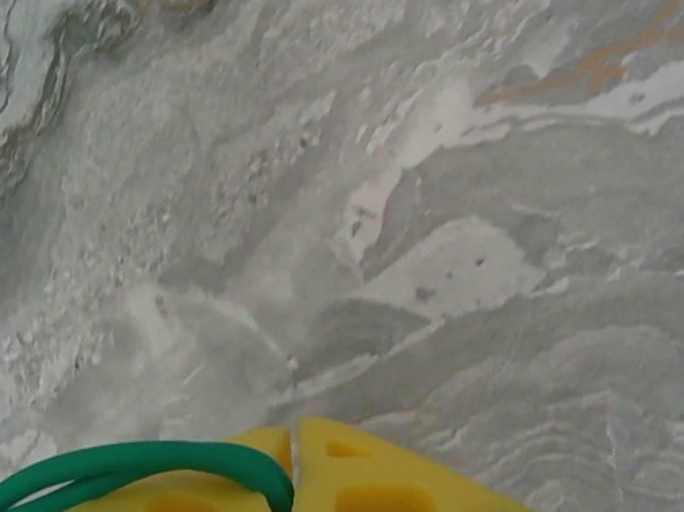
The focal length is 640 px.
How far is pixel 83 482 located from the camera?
7.2 centimetres

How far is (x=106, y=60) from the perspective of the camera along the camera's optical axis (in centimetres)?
15.3

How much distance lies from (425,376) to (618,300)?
40 millimetres

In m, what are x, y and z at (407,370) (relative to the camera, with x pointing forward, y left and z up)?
(0.136, -0.013, -0.024)

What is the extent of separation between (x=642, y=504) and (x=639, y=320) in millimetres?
34

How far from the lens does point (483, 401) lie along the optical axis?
0.132 metres

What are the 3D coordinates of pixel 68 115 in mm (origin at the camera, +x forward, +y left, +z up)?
(154, 70, 36)

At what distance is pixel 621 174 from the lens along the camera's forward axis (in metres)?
0.129

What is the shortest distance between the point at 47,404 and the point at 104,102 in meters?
0.076

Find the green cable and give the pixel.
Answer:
(136, 467)

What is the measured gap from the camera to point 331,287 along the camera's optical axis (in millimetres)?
139

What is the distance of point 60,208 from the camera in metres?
0.153

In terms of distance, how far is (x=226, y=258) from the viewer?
14.4 cm

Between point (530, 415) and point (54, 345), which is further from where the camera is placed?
point (54, 345)

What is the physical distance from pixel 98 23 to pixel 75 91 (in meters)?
0.019

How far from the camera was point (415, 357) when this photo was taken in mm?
135
